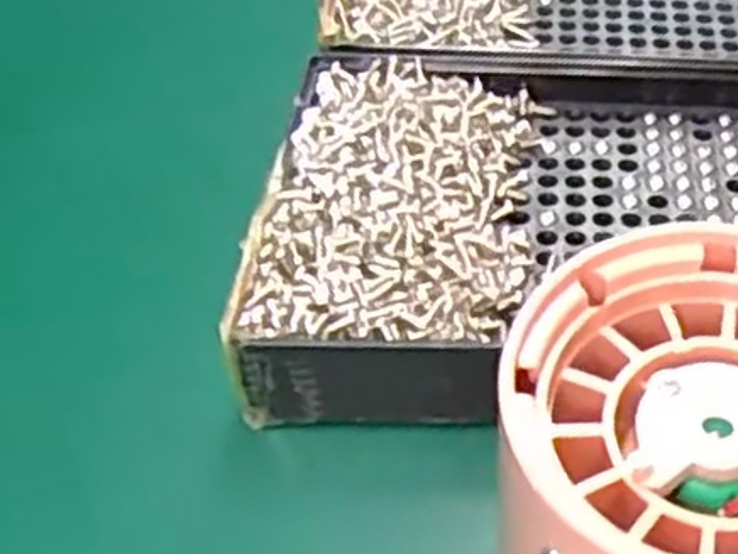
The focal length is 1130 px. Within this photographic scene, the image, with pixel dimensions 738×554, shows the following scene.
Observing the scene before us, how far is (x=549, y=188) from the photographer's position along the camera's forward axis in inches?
9.54

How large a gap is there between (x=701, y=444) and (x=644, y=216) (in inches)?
3.55

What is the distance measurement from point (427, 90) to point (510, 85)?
0.066ft

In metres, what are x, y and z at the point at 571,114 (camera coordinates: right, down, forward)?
(0.046, -0.038, 0.259)

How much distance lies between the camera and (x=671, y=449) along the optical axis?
0.153m

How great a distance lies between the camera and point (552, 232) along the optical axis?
233 mm

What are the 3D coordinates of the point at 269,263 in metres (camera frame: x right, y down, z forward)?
(-0.018, -0.003, 0.224)

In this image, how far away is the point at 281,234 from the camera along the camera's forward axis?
226mm

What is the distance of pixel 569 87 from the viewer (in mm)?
261

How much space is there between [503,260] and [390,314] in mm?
28

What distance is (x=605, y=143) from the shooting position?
0.825 ft

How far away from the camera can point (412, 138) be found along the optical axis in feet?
0.795

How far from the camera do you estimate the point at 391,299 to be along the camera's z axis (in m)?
0.215

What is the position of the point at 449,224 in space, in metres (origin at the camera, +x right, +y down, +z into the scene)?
(0.016, -0.011, 0.230)

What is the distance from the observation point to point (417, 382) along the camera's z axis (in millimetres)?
208

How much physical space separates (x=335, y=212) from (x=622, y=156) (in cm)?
6.7

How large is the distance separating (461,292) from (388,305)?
0.015m
